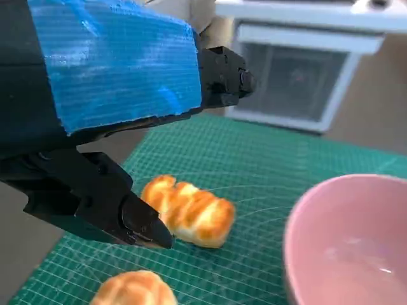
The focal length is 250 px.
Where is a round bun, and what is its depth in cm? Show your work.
Position in the image: (135, 290)
Opposite edges: (99, 287), (169, 287)
Apparent size = 169 − 99 = 70 px
Real size ≈ 6.2 cm
Distance = focal length × real size / apparent size = 250 × 6.2 / 70 = 22.1 cm
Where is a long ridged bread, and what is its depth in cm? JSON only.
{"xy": [189, 211], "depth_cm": 27.0}
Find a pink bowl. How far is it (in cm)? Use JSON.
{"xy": [349, 238], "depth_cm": 27.1}
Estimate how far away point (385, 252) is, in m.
0.262
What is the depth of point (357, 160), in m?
0.401
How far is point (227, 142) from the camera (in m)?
0.424
